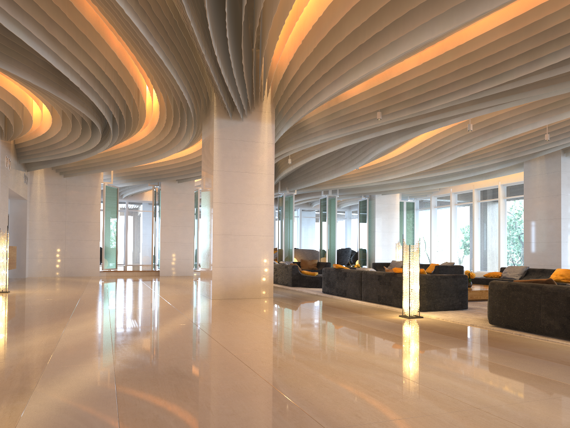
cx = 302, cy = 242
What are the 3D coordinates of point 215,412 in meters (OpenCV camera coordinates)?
(-0.50, 0.97, 2.83)

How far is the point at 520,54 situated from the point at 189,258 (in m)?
14.3

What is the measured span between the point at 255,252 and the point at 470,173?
9.48m

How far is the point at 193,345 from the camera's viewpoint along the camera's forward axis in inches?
190

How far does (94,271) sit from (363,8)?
1491cm

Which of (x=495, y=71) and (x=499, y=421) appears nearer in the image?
(x=499, y=421)

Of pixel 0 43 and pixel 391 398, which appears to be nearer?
pixel 391 398

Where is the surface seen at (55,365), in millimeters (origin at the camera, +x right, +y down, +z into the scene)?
(-1965, 981, 3932)

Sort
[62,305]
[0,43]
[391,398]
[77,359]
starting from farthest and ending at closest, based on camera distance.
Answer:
1. [62,305]
2. [0,43]
3. [77,359]
4. [391,398]

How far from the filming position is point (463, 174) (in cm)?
1667

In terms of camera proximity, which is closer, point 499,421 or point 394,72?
point 499,421

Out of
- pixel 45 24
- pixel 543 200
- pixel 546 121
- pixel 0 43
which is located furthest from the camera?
pixel 543 200

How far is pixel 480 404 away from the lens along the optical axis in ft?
9.87

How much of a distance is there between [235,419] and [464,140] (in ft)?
35.8

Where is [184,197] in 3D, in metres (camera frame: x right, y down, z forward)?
(-4.48, -1.73, 18.80)

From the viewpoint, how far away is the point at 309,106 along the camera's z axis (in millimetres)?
8931

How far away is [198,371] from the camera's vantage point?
377 centimetres

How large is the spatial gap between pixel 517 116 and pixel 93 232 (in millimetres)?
14407

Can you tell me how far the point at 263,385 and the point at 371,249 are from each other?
751 inches

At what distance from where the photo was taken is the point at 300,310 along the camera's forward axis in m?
7.90

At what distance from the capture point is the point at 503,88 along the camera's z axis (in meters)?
7.81

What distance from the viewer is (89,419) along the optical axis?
2.68 metres

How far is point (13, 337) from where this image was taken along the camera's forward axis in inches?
205
